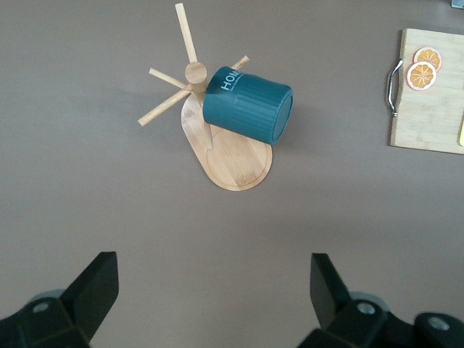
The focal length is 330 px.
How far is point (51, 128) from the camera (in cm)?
63.4
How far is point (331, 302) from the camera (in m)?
0.116
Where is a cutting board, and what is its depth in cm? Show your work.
Location: (428, 122)
Edge pixels: (445, 151), (458, 35)
Size in the image = √((458 − 445)² + (151 − 35)²) = 117 px
True size ≈ 23.6 cm
Distance from the camera = focal length × true size / size in the image = 330 × 23.6 / 117 = 66.6 cm
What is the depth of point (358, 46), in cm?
66.4
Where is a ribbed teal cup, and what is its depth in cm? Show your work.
Location: (247, 105)
Edge pixels: (237, 133), (256, 76)
Size in the image = √((256 − 237)² + (133 − 76)²) = 60 px
True size ≈ 7.6 cm
Distance from the camera = focal length × true size / size in the image = 330 × 7.6 / 60 = 41.8 cm
